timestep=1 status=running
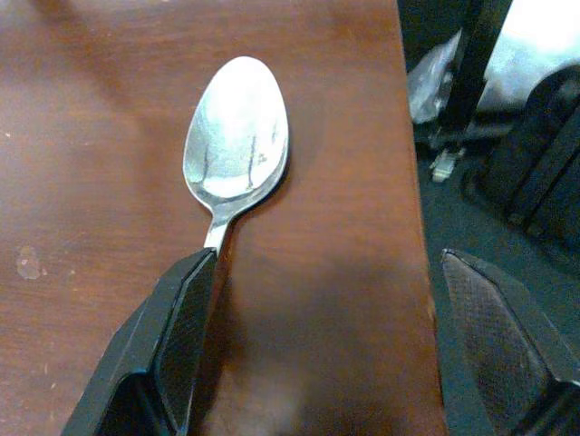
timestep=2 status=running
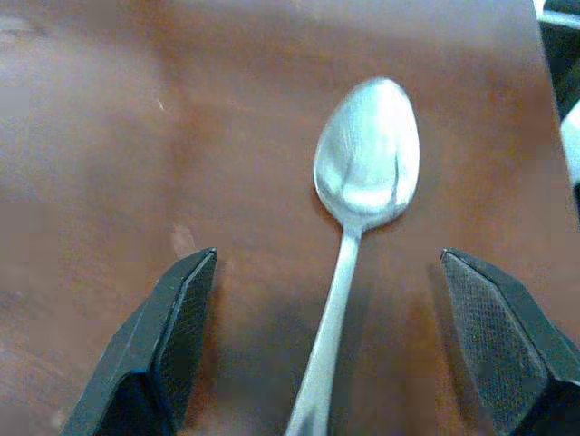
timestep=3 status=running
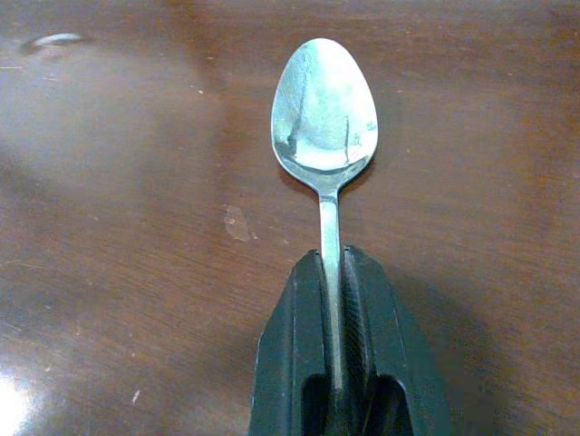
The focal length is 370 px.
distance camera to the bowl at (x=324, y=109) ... 12.7 cm
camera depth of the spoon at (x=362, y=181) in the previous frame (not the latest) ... 12.8 cm
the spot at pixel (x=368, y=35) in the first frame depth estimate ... 17.7 cm
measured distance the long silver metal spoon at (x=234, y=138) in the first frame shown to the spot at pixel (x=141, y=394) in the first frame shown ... 9.8 cm
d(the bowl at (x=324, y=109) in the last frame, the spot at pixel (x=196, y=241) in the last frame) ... 6.4 cm
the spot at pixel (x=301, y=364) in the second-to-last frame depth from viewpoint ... 10.0 cm
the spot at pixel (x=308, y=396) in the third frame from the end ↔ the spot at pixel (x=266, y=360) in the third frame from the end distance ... 1.5 cm
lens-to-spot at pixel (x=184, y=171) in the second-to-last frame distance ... 14.0 cm
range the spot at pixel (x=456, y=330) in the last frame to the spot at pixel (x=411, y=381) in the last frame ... 4.4 cm
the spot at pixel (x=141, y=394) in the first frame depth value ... 6.5 cm
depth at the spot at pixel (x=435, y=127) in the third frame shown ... 14.0 cm
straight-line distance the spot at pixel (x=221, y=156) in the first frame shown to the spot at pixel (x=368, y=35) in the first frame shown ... 9.8 cm
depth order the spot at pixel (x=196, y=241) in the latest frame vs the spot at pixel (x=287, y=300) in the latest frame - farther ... the spot at pixel (x=196, y=241) in the latest frame
